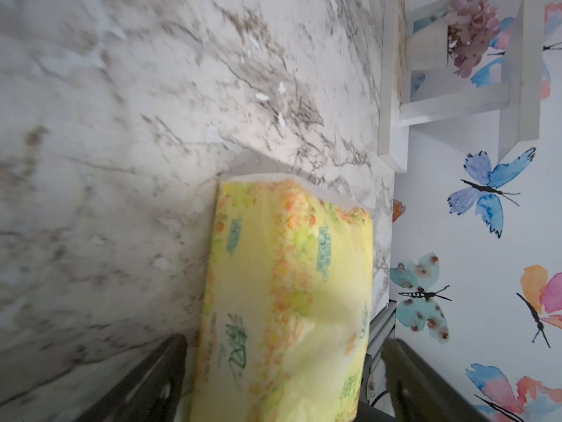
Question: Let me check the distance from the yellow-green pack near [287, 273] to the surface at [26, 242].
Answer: 7.4 cm

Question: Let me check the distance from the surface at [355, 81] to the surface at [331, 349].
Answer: 25.5 cm

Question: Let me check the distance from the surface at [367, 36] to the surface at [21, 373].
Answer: 37.0 cm

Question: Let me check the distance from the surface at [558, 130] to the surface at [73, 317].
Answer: 58.7 cm

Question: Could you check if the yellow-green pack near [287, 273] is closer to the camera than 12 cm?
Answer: Yes

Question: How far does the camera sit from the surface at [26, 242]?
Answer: 6.5 cm

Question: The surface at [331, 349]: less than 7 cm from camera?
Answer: No

